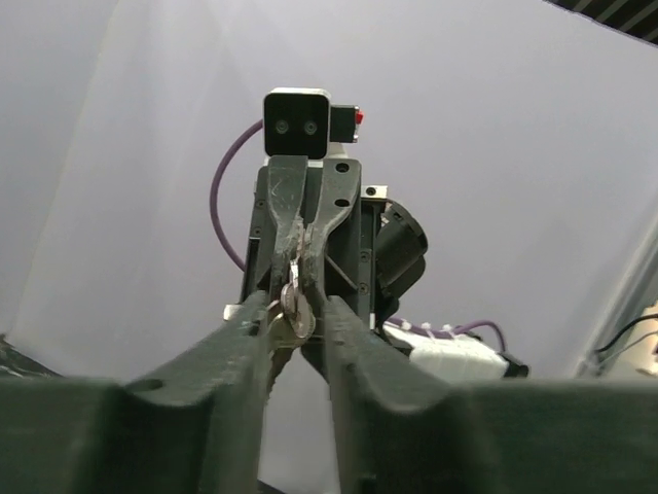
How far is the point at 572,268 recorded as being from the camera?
2.481 feet

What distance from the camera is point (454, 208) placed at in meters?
0.76

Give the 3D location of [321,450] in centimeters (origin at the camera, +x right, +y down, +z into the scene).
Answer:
(-1.5, 38.6, 83.8)

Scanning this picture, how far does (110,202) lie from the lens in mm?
850

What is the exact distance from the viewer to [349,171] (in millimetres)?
248

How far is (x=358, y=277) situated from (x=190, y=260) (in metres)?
0.67

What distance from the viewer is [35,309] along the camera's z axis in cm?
90.3

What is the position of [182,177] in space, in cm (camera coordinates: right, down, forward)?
(-27.5, -13.0, 81.8)

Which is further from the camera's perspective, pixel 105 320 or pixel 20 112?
pixel 105 320

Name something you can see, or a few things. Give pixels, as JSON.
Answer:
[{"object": "key", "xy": [294, 318]}]

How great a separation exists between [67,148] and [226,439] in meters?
0.96

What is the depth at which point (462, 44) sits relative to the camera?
0.73 metres

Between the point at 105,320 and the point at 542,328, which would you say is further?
the point at 105,320

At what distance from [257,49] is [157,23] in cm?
19.9

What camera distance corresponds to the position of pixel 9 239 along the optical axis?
0.82 metres

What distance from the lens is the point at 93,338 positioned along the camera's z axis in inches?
34.67

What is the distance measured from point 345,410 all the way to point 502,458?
2.43 inches

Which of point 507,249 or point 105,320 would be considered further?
point 105,320
